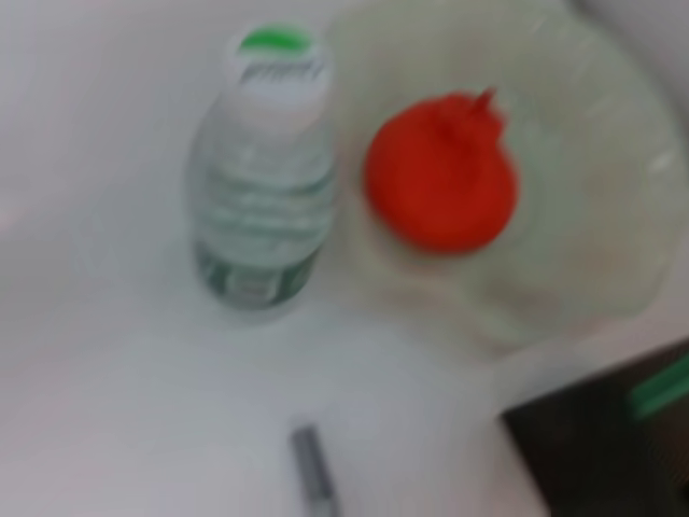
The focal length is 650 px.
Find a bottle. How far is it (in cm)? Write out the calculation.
Position in the image: (264, 183)
Edges: (187, 165), (335, 165)
Size in pixels = 335 - 187 = 148 px
True size: about 5.5 cm
Depth = focal length * true size / size in pixels = 650 * 5.5 / 148 = 24.2 cm
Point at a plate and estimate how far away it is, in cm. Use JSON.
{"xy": [603, 215], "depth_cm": 38.0}
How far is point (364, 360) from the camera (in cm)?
34.0
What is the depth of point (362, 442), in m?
0.324
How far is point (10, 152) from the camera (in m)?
0.349
